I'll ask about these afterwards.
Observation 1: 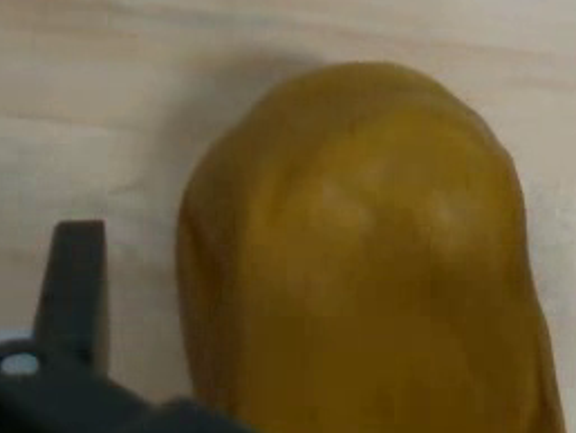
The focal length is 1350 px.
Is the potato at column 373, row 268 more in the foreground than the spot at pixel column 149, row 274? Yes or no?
Yes
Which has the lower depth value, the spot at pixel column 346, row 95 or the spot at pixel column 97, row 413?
The spot at pixel column 97, row 413.
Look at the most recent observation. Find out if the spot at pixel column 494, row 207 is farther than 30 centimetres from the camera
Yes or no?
No
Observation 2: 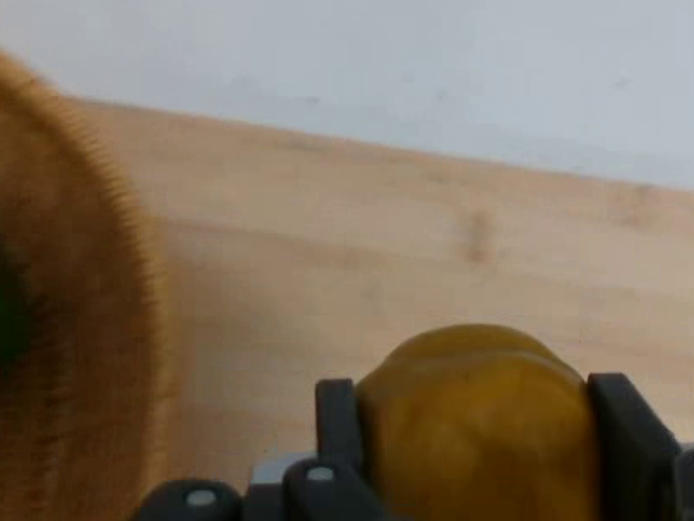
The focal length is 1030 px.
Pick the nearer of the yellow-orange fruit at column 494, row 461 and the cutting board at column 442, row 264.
Should be the yellow-orange fruit.
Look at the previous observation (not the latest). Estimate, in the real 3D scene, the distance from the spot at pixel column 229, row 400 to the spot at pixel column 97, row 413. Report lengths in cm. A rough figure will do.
Estimated: 7 centimetres.
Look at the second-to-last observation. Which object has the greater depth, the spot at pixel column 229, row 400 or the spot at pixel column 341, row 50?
The spot at pixel column 341, row 50 sits farther back.
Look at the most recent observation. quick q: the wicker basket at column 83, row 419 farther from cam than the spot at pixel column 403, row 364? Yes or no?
Yes
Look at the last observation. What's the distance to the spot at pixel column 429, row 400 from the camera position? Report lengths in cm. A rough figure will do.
That's 18 centimetres.
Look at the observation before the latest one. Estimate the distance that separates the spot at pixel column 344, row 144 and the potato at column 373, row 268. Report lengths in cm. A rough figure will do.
Roughly 2 centimetres in a straight line.
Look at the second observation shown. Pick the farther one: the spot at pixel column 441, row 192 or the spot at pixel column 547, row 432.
Farther: the spot at pixel column 441, row 192
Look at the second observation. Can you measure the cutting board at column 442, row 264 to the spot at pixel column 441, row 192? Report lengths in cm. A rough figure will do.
Somewhere around 3 centimetres.
